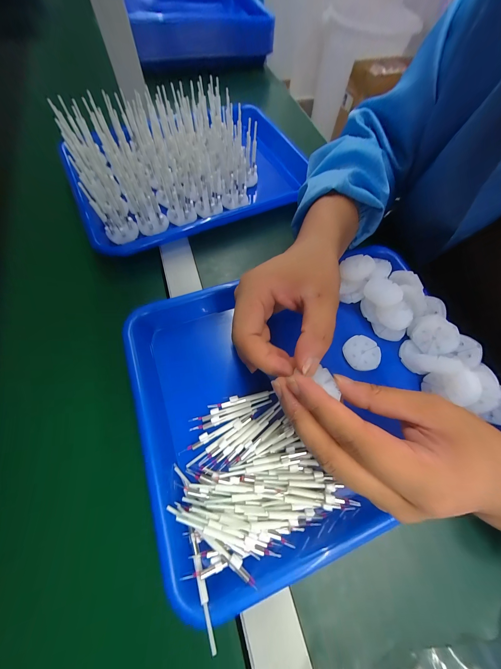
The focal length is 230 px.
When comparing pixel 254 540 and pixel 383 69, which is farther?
pixel 383 69

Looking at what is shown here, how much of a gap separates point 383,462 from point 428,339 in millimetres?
176

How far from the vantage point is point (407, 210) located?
0.937 feet

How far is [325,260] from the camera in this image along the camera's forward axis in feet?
0.606

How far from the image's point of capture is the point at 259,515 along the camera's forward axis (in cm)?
17.6

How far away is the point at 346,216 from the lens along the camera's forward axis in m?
0.224

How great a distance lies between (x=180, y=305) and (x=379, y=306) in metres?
0.218

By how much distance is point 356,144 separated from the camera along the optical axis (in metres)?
0.255

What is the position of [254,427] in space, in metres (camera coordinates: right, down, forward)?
(0.003, 0.086, 0.212)

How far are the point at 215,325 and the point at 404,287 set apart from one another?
214 millimetres

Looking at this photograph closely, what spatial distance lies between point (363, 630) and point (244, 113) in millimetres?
659

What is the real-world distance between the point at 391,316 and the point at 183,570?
0.944 ft

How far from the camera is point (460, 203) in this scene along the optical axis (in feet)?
0.739

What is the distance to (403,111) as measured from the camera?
0.239 m

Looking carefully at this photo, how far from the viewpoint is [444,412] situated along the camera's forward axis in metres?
0.142

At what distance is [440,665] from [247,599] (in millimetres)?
146

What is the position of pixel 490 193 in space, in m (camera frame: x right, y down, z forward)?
(0.198, -0.116, 0.189)

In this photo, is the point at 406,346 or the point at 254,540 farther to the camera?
the point at 406,346

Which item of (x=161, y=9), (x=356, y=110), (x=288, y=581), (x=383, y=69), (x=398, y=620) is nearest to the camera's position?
(x=288, y=581)

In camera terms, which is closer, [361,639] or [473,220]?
[361,639]

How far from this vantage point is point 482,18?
6.70 inches

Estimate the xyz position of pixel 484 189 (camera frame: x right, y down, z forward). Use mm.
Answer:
(193, -119, 189)

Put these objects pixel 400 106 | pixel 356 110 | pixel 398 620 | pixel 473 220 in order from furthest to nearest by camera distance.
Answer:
1. pixel 356 110
2. pixel 400 106
3. pixel 473 220
4. pixel 398 620
